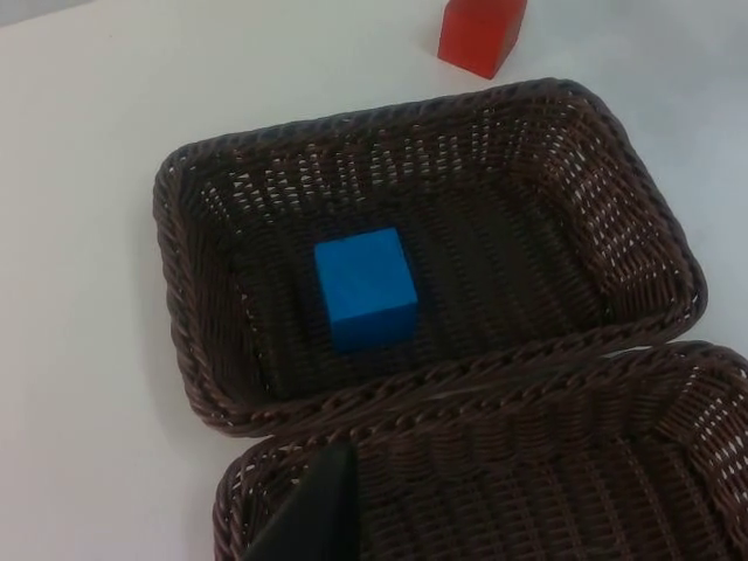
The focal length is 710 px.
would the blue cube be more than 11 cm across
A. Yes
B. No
B

